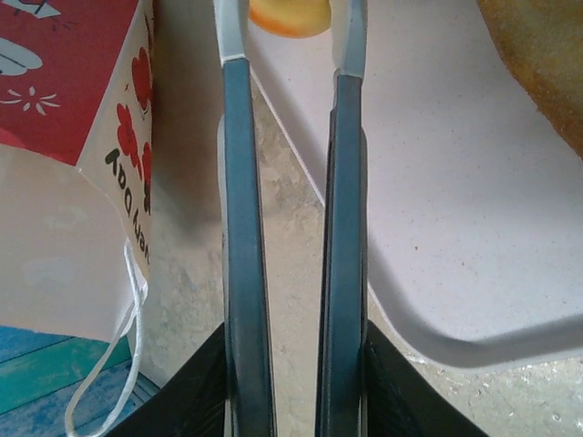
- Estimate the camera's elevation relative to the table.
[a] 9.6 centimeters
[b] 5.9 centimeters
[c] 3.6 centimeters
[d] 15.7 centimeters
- d
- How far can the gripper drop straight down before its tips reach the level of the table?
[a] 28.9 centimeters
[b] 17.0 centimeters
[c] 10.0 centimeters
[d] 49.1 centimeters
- c
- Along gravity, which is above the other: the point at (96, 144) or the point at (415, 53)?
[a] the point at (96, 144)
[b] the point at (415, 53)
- a
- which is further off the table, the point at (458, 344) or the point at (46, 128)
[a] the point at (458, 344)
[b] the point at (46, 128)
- b
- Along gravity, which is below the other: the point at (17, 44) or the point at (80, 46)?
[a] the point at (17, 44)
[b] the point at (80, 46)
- b
